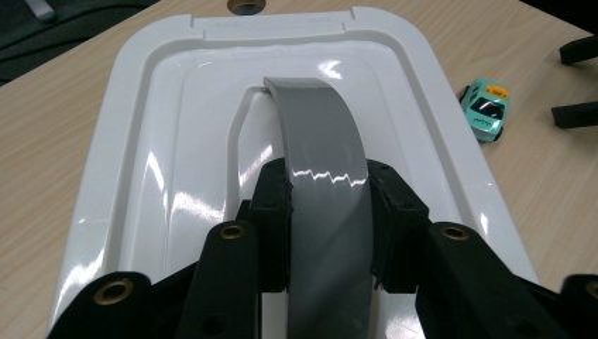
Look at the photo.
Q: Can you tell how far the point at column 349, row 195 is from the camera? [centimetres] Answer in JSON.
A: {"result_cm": 9.2}
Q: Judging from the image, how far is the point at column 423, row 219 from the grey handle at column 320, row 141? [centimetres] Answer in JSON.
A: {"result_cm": 4.2}
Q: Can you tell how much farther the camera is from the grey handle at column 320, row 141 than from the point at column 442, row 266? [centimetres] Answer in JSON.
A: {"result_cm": 3.8}
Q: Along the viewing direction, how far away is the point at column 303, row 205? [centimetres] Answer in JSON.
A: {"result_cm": 8.9}
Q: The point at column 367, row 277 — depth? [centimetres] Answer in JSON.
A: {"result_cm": 8.9}
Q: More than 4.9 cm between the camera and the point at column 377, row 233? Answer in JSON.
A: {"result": true}
